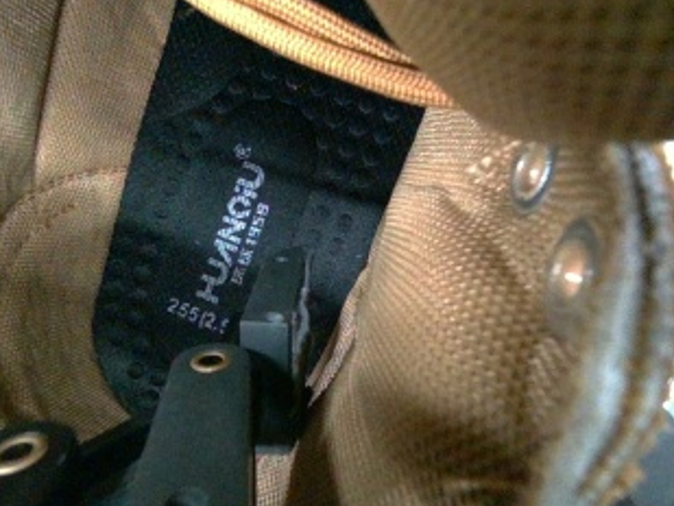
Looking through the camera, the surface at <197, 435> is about 6.0 centimetres away.
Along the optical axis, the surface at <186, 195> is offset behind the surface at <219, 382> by 7.1 centimetres.
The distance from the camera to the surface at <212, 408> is 6.5 centimetres.
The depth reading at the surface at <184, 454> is 5.7 centimetres.
